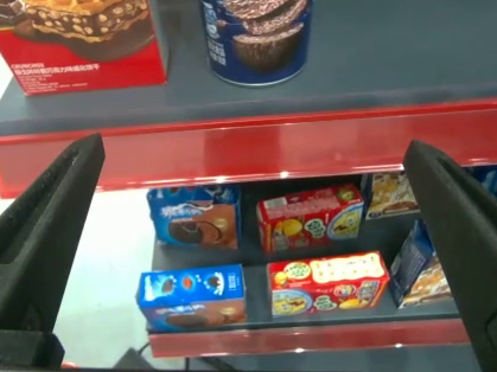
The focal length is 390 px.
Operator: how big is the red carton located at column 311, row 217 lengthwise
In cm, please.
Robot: 14.4 centimeters.
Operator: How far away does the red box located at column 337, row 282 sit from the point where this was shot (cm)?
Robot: 46.4 centimeters.
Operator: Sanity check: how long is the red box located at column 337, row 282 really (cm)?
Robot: 14.2 centimeters.
